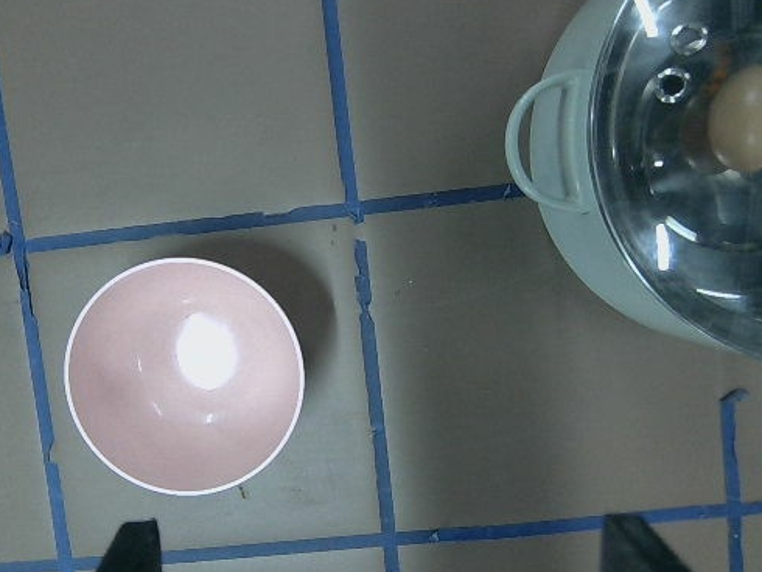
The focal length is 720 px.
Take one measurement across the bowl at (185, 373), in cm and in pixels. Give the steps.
Actual size ≈ 14.7 cm
Opposite edges: (184, 258), (184, 495)
Size in pixels = 495 − 258 = 237 px
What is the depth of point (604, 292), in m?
0.43
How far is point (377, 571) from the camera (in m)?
0.52
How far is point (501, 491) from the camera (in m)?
0.51
